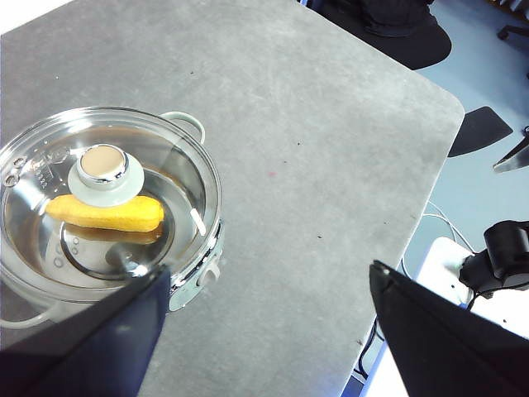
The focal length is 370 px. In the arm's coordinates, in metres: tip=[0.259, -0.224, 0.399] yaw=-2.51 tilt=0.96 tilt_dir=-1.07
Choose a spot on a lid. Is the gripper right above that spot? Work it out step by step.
Lid: at (103, 156)
Spot straight below the gripper: below the image
Gap right in the image: about -0.130 m
Gap up in the image: about 0.186 m
Image right, in the arm's axes = (cos(yaw), sin(yaw)) = (cos(-2.51), sin(-2.51)) = (-0.807, -0.590)
Image up, in the arm's axes = (-sin(yaw), cos(yaw)) = (0.590, -0.807)
Move = gap right * image right + gap up * image up = -0.130 * (-0.807, -0.590) + 0.186 * (0.590, -0.807) = (0.215, -0.073) m
New position = tip + move = (0.259, -0.224) + (0.215, -0.073) = (0.474, -0.297) m
Distance to move = sqrt(0.215^2 + (-0.073)^2) = 0.227 m
Lined up (within 0.02 m)? 0.227 >= 0.02, so no
